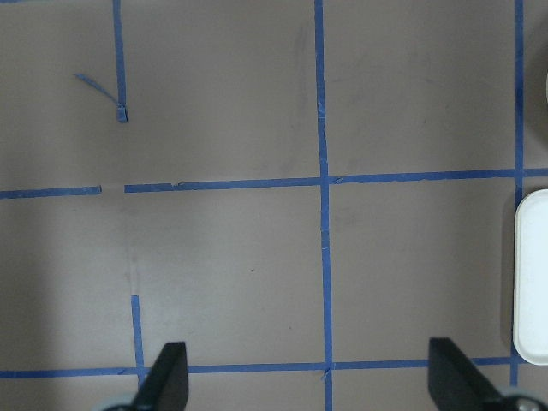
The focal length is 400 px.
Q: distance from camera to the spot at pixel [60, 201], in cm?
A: approx. 50.3 cm
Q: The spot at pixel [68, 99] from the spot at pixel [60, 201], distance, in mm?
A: approx. 127 mm
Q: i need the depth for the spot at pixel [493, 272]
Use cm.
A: approx. 49.8 cm
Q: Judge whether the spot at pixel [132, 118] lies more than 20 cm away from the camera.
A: yes
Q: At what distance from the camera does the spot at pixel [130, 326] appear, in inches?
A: approx. 20.3 in
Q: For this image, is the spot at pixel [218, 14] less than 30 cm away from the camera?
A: no
